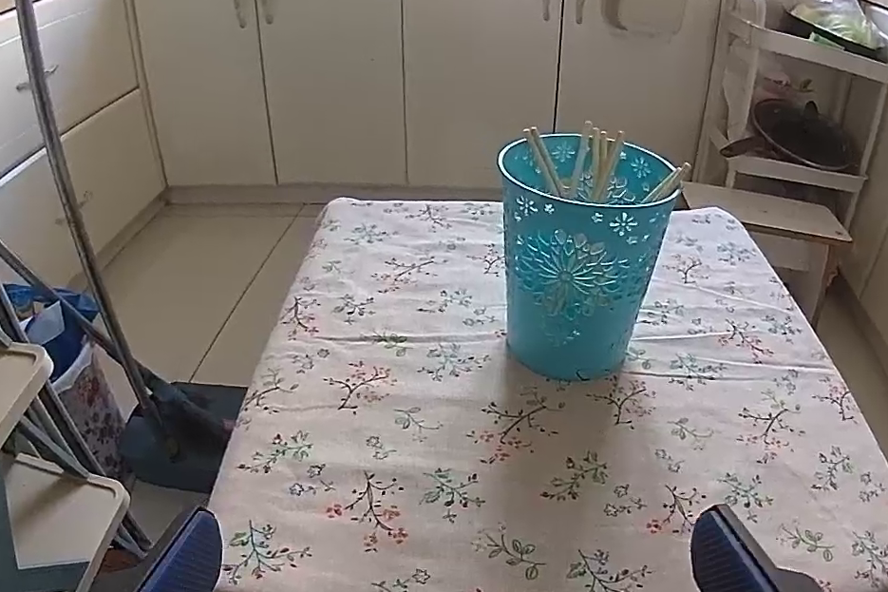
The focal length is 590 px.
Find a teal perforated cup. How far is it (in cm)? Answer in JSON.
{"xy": [586, 261], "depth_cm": 37.6}
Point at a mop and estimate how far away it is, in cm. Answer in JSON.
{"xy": [76, 204], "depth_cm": 54.8}
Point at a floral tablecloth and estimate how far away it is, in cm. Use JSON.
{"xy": [458, 470], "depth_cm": 38.5}
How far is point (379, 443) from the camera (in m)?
0.401
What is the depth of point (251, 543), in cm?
32.9
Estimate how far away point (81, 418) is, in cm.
74.4
